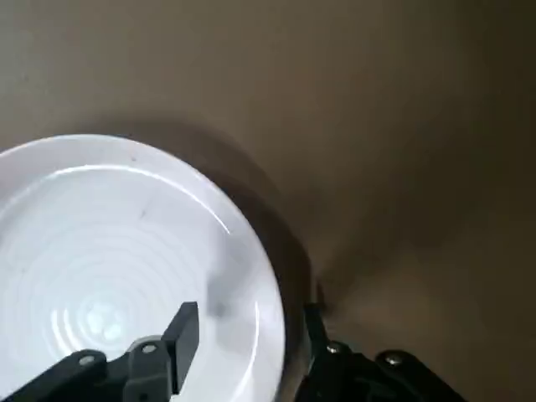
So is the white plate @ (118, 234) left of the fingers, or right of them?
Left
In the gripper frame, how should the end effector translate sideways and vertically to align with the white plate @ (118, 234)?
0.067 m left and 0.037 m up
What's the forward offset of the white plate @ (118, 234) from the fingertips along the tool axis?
Around 0.010 m
